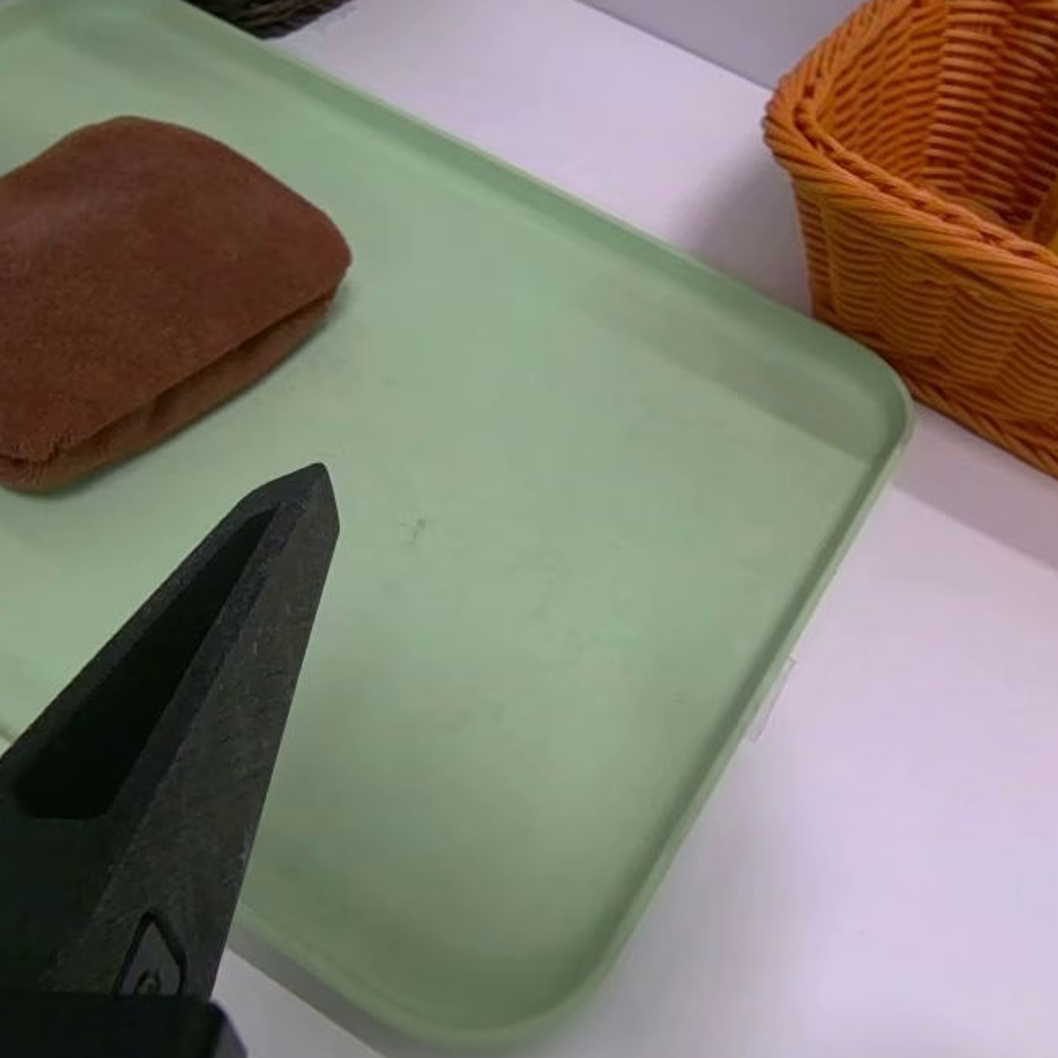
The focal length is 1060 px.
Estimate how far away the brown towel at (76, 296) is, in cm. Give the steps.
Real size: about 8.5 cm
Edge pixels: (3, 175), (160, 437)
Size in the image = sqrt((160 - 3)^2 + (437 - 175)^2) = 305 px
Depth = focal length * real size / size in the image = 1060 * 8.5 / 305 = 29.5 cm
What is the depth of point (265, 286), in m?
0.30
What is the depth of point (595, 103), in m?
0.47
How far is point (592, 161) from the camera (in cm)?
44.0
